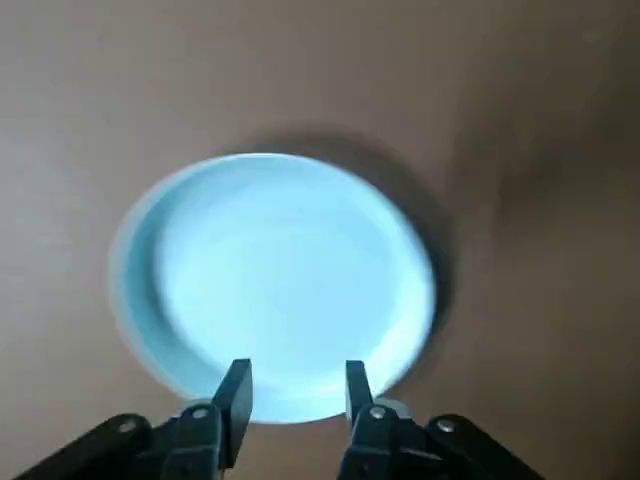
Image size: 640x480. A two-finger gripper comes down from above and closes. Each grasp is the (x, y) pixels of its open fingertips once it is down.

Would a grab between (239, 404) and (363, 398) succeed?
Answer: Yes

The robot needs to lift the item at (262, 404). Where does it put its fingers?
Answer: [[244, 403], [358, 391]]

